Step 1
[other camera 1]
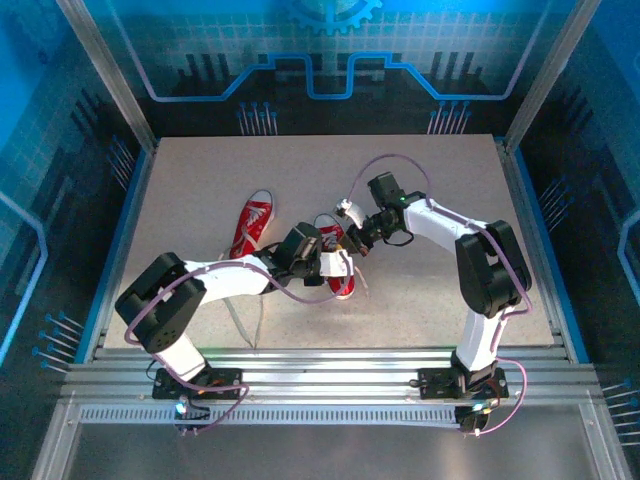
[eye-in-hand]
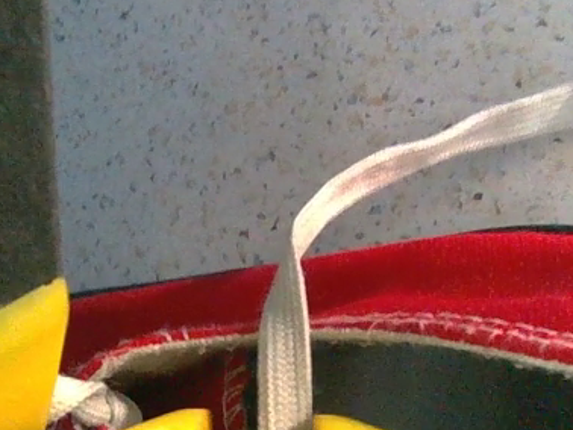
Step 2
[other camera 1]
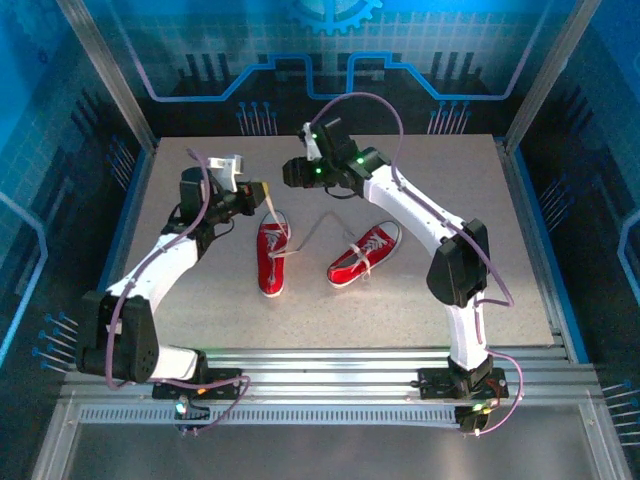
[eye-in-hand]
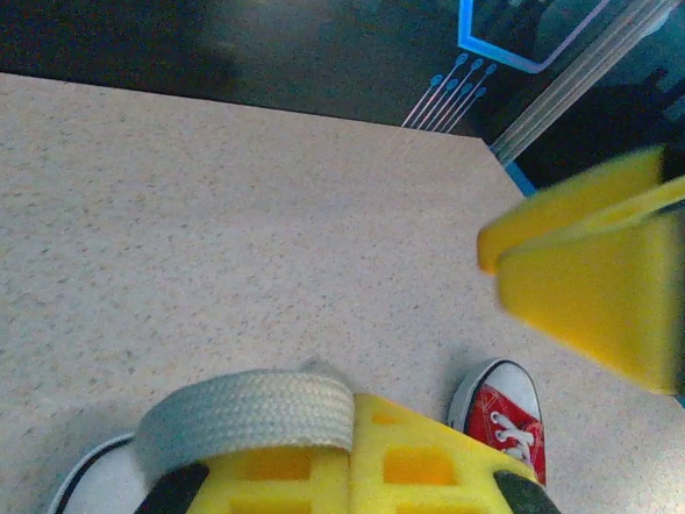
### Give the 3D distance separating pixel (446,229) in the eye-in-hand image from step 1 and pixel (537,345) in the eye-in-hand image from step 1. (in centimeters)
6.8 cm

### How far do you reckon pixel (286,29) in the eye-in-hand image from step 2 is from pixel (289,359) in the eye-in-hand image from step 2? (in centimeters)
33.5 cm

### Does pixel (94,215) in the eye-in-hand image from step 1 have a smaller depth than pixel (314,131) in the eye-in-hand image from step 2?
yes

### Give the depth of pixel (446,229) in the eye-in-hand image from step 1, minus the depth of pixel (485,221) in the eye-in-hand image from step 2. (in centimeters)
-50.1 cm

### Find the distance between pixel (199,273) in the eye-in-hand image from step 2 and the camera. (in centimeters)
35.6 cm

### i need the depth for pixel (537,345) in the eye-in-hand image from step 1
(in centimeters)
8.2 cm

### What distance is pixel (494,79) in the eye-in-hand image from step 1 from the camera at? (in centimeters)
15.3 cm

